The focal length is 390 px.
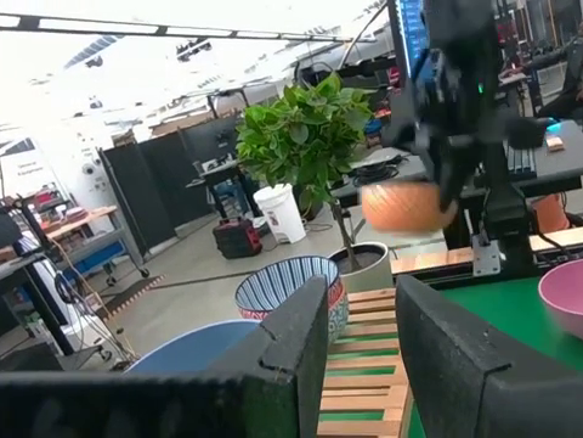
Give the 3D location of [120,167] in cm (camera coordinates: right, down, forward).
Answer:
(-209.4, -63.7, 506.1)

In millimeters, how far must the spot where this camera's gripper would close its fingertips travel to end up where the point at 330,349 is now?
352

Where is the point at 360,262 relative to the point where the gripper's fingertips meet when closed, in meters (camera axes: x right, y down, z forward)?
(0.113, 0.063, 0.641)

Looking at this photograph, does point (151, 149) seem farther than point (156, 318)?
Yes

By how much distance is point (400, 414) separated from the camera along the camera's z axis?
12.42 inches

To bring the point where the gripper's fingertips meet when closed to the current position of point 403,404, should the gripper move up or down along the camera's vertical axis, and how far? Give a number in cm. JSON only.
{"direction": "down", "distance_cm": 13.7}

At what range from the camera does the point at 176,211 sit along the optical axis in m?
5.454

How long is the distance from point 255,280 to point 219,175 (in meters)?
4.828

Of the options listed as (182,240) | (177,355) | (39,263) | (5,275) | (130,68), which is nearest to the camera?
(177,355)

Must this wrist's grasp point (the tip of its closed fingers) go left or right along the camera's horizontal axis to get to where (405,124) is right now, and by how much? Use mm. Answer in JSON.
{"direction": "right", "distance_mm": 101}

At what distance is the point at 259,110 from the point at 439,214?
12.26 inches

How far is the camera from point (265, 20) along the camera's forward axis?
5.021 m

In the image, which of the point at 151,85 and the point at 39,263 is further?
the point at 151,85

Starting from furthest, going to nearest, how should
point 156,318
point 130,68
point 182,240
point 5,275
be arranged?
point 182,240, point 130,68, point 156,318, point 5,275

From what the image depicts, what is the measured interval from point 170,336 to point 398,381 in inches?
121.14

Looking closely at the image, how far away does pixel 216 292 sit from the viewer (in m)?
3.652

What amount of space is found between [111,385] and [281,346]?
34mm

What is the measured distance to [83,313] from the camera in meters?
3.239

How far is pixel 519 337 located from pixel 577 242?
0.290 meters

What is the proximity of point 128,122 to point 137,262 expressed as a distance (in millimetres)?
1739

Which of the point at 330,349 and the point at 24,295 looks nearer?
the point at 330,349

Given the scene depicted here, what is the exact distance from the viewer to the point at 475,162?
0.409 metres

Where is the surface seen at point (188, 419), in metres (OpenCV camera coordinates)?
(-0.010, 0.019, 0.038)

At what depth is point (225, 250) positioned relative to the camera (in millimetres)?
4431

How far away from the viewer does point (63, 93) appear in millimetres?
4631

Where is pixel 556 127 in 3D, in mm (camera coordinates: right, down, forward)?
(978, -339, 1363)

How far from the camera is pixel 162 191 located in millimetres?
5405
